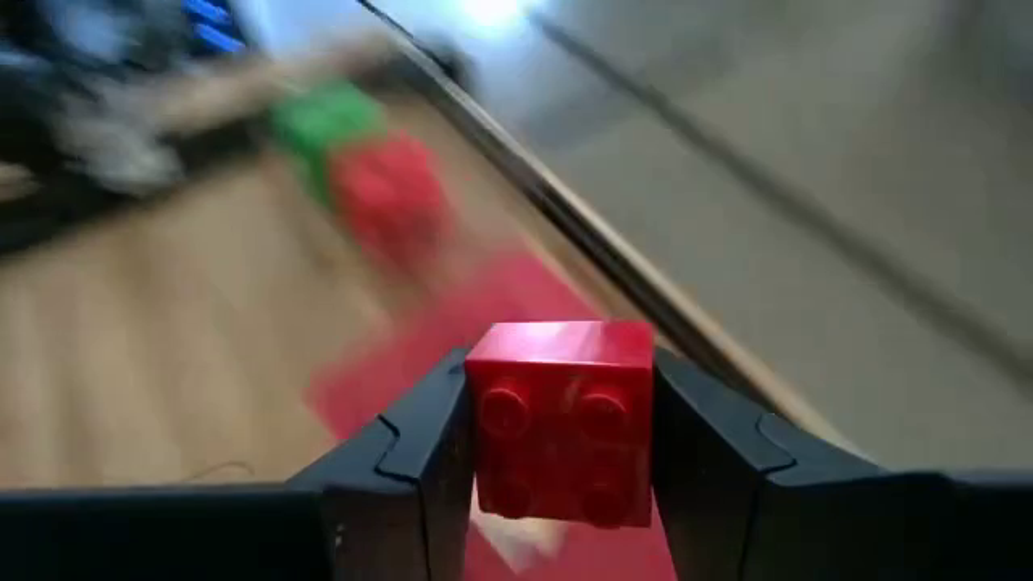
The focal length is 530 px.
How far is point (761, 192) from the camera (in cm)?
166.3
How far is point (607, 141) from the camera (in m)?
1.823
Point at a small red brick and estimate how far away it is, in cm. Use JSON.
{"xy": [562, 415], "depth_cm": 8.8}
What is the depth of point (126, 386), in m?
0.419
